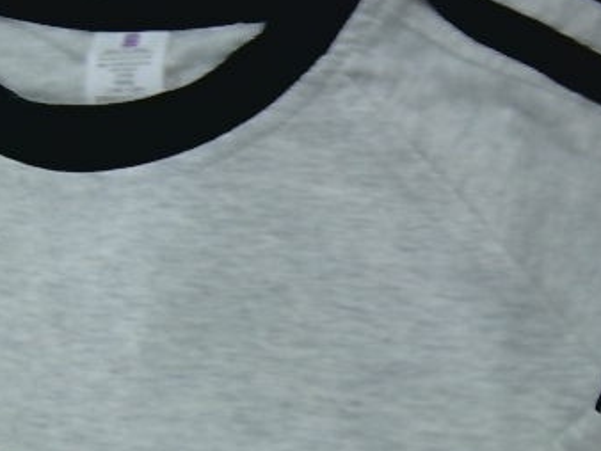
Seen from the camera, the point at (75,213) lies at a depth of 26.3 cm.
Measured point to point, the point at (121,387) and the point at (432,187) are 10.8 cm apart.
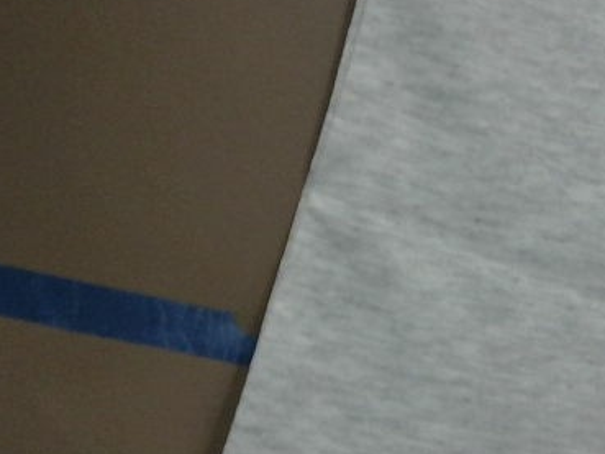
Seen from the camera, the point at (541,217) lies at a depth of 16.2 cm.
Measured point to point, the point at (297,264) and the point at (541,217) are 5.2 cm apart.
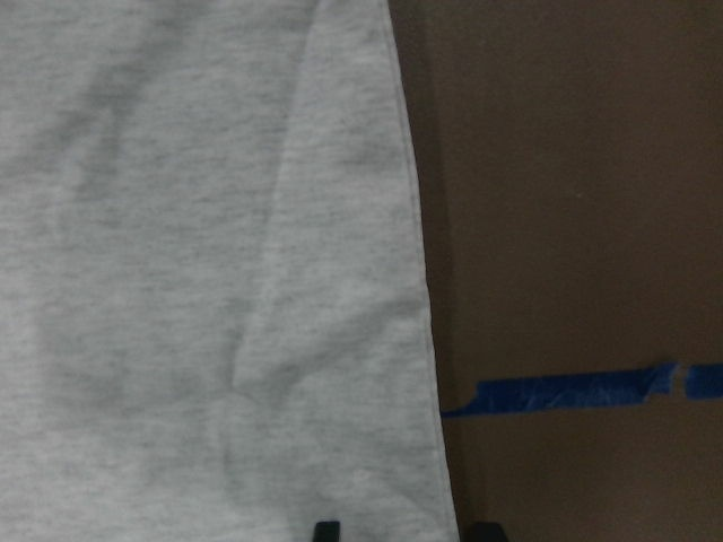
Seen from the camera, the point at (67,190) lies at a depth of 14.5 cm.
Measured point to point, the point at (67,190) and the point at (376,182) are 8.6 cm apart.
